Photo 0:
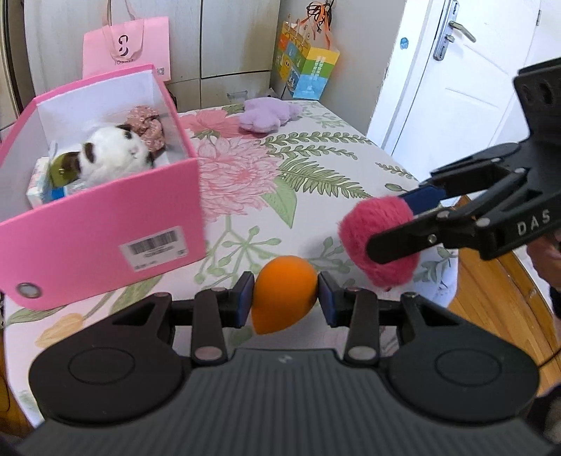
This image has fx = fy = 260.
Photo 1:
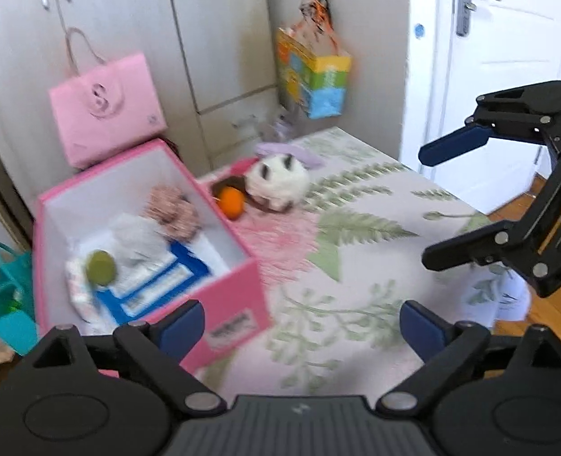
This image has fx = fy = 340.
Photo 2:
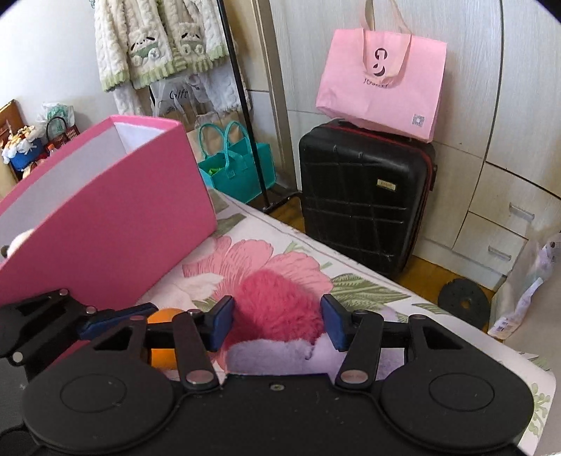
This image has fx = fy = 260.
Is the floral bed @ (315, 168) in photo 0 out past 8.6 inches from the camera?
Yes

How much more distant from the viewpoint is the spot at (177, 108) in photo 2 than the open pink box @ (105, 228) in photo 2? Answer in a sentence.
The range offset of the spot at (177, 108) in photo 2 beyond the open pink box @ (105, 228) in photo 2 is 46.2 inches.

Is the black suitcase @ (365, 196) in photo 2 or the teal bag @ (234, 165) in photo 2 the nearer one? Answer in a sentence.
Of the teal bag @ (234, 165) in photo 2 and the black suitcase @ (365, 196) in photo 2, the one nearer the lens is the black suitcase.

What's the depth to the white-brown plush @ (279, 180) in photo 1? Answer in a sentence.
The distance from the camera to the white-brown plush @ (279, 180) in photo 1 is 17.2 inches.

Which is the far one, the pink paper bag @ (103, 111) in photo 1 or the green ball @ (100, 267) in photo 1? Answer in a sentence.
Measured from the camera, the farther of the pink paper bag @ (103, 111) in photo 1 and the green ball @ (100, 267) in photo 1 is the pink paper bag.

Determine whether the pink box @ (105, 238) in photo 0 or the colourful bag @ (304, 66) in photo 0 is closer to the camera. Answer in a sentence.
Of the pink box @ (105, 238) in photo 0 and the colourful bag @ (304, 66) in photo 0, the camera is closer to the pink box.

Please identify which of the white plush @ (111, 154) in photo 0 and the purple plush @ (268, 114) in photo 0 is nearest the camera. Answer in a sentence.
Depth-wise, of the white plush @ (111, 154) in photo 0 and the purple plush @ (268, 114) in photo 0, the nearer is the white plush.

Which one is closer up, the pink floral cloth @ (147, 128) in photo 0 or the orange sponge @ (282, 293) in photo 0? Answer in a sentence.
From the camera's viewpoint, the closer of the pink floral cloth @ (147, 128) in photo 0 and the orange sponge @ (282, 293) in photo 0 is the orange sponge.

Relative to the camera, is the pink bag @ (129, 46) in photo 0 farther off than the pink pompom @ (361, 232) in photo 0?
Yes

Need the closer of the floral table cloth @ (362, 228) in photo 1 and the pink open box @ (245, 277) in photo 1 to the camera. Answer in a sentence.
Of the floral table cloth @ (362, 228) in photo 1 and the pink open box @ (245, 277) in photo 1, the camera is closer to the pink open box.

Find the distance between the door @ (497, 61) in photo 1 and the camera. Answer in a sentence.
The z-distance from the camera to the door @ (497, 61) in photo 1 is 30.1 inches.

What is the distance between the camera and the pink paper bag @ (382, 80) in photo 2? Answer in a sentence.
The estimated depth of the pink paper bag @ (382, 80) in photo 2 from the camera is 19.5 inches.

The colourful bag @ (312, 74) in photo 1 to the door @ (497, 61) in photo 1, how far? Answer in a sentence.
The actual distance between the colourful bag @ (312, 74) in photo 1 and the door @ (497, 61) in photo 1 is close to 22.7 inches.

